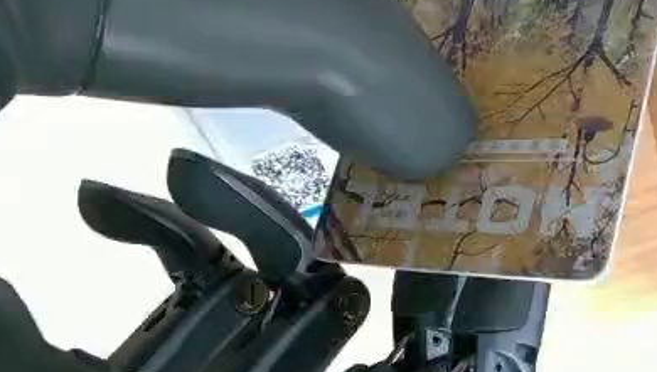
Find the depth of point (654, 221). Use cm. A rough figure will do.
29
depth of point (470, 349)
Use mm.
126
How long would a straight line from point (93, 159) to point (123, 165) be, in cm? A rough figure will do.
1
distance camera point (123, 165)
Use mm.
265
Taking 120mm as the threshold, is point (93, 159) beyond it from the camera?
Yes.
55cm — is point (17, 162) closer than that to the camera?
Yes.
